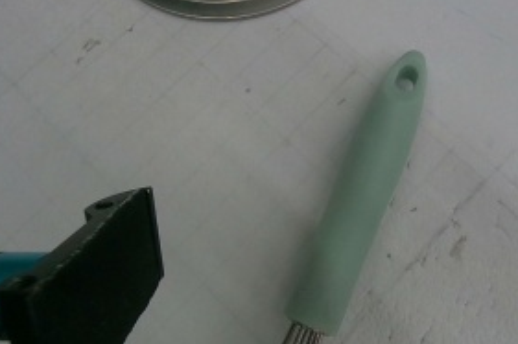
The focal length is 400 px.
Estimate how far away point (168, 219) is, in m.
0.177
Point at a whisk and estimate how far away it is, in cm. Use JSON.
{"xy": [378, 153], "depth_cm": 15.9}
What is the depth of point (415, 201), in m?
0.175
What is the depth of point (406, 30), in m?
0.190
